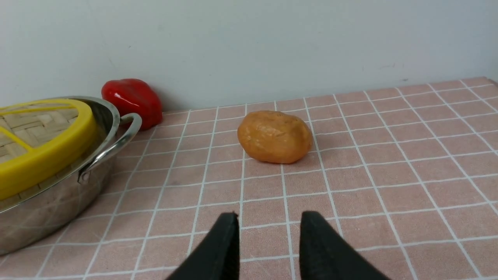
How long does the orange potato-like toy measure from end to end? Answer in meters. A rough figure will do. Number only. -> 0.09
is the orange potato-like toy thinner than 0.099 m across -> Yes
